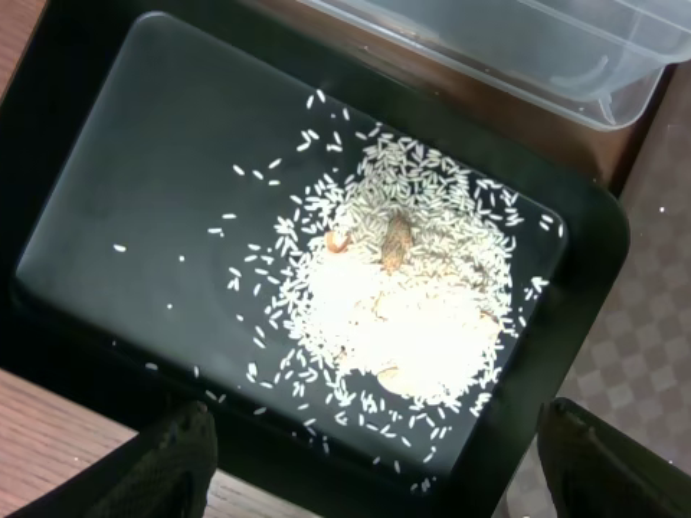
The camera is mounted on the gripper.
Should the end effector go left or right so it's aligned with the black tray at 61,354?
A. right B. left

B. left

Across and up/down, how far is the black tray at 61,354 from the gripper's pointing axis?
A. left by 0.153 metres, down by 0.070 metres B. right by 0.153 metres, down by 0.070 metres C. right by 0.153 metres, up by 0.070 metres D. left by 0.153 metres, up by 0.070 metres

A. left by 0.153 metres, down by 0.070 metres

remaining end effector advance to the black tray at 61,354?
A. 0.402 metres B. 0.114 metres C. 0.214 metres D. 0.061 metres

B. 0.114 metres

